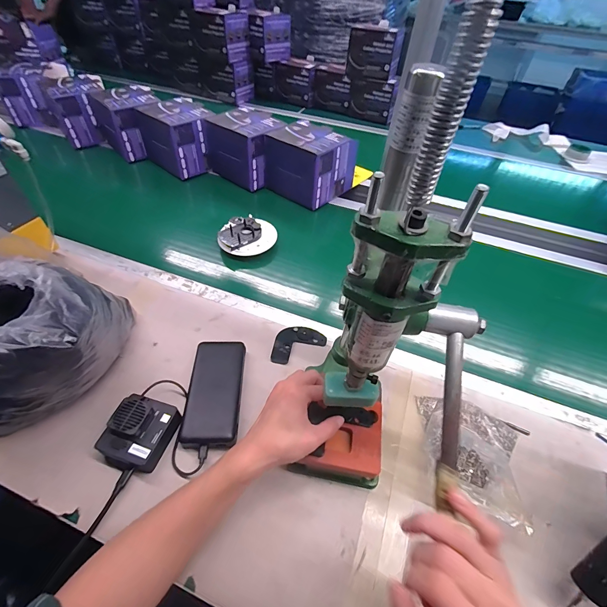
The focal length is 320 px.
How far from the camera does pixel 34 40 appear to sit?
1290mm

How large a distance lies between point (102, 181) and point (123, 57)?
89.0cm

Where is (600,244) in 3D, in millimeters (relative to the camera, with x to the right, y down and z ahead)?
(780, -155, 847)

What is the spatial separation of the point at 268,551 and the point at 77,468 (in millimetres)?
256

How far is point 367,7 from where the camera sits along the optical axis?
177.1cm

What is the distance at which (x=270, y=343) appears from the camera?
53.7cm

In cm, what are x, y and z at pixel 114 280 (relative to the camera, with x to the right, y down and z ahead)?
(-35.9, -4.3, 61.3)

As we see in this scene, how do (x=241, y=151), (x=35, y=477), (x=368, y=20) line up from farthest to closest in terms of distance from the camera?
1. (x=368, y=20)
2. (x=241, y=151)
3. (x=35, y=477)

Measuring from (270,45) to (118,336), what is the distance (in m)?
1.296

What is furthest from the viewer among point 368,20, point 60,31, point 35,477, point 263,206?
point 368,20

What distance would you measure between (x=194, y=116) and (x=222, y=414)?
770 mm

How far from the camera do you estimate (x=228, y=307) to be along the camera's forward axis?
588 millimetres

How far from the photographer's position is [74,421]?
1.451 feet

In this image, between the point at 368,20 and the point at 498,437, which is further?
the point at 368,20

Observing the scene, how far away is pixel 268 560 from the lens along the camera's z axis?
36.3cm

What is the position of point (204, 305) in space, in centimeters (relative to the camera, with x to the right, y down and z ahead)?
(-18.1, 0.3, 59.2)

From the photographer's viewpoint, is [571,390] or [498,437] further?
[571,390]

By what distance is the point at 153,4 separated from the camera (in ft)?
4.460

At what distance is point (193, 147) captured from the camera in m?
0.858

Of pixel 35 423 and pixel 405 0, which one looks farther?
pixel 405 0

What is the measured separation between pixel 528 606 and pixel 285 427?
0.320 meters

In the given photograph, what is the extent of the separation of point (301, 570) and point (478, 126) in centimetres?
157.4

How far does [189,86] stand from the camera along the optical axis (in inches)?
52.85
